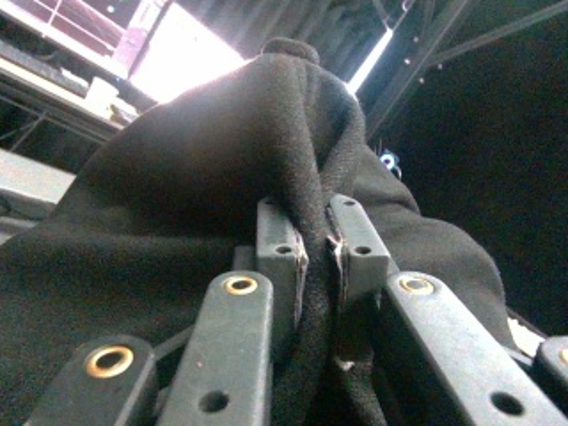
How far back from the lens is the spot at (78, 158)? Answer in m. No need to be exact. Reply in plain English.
1.81 metres, roughly.

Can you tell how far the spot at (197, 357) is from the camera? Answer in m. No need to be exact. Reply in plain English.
The camera is 0.06 metres from the spot at (197, 357).

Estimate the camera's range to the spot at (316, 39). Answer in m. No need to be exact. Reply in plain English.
About 2.04 metres.

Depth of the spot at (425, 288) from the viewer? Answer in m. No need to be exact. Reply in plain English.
Its depth is about 0.07 metres.

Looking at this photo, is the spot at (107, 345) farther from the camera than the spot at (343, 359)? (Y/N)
N

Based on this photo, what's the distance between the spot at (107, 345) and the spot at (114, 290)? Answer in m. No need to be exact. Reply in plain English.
It's about 0.06 metres.

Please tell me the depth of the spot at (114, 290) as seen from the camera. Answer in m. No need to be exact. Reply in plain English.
0.11 metres.

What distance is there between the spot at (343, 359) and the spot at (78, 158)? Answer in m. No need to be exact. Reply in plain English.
About 2.01 metres, straight-line.

